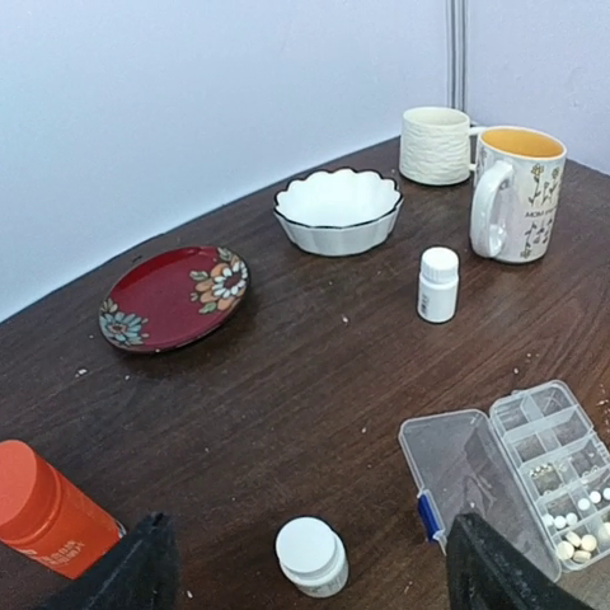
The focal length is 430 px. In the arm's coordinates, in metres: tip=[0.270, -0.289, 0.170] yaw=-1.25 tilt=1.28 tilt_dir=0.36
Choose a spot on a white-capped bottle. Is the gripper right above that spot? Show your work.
White-capped bottle: at (309, 557)
Where the gripper would land: below the picture
Offset right in the picture ≈ -0.015 m
Offset up in the picture ≈ 0.026 m
Picture right, in the arm's axes = (cos(yaw), sin(yaw)) = (cos(-1.25), sin(-1.25)) = (0.315, -0.949)
Picture up, in the arm's axes = (-sin(yaw), cos(yaw)) = (0.949, 0.315)
Move = offset right * picture right + offset up * picture up = -0.015 * (0.315, -0.949) + 0.026 * (0.949, 0.315) = (0.020, 0.022) m
Target = tip + move = (0.270, -0.289) + (0.020, 0.022) = (0.290, -0.267) m
Length of the move = sqrt(0.020^2 + 0.022^2) = 0.030 m
Lined up (within 0.02 m)? 0.030 >= 0.02, so no
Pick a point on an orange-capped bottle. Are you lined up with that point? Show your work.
Orange-capped bottle: at (26, 508)
Where the gripper would land: below the picture
Offset right in the picture ≈ -0.143 m
Offset up in the picture ≈ 0.023 m
Picture right, in the arm's axes = (cos(yaw), sin(yaw)) = (cos(-1.25), sin(-1.25)) = (0.315, -0.949)
Picture up, in the arm's axes = (-sin(yaw), cos(yaw)) = (0.949, 0.315)
Move = offset right * picture right + offset up * picture up = -0.143 * (0.315, -0.949) + 0.023 * (0.949, 0.315) = (-0.023, 0.143) m
Target = tip + move = (0.270, -0.289) + (-0.023, 0.143) = (0.247, -0.146) m
Length of the move = sqrt((-0.023)^2 + 0.143^2) = 0.145 m
Lined up (within 0.02 m)? 0.145 >= 0.02, so no
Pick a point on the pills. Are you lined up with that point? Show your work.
Pills: at (589, 545)
Where the gripper would land: below the picture
Offset right in the picture ≈ 0.149 m
Offset up in the picture ≈ 0.023 m
Picture right, in the arm's axes = (cos(yaw), sin(yaw)) = (cos(-1.25), sin(-1.25)) = (0.315, -0.949)
Picture up, in the arm's axes = (-sin(yaw), cos(yaw)) = (0.949, 0.315)
Move = offset right * picture right + offset up * picture up = 0.149 * (0.315, -0.949) + 0.023 * (0.949, 0.315) = (0.069, -0.134) m
Target = tip + move = (0.270, -0.289) + (0.069, -0.134) = (0.339, -0.423) m
Length of the move = sqrt(0.069^2 + (-0.134)^2) = 0.151 m
Lined up (within 0.02 m)? 0.151 >= 0.02, so no
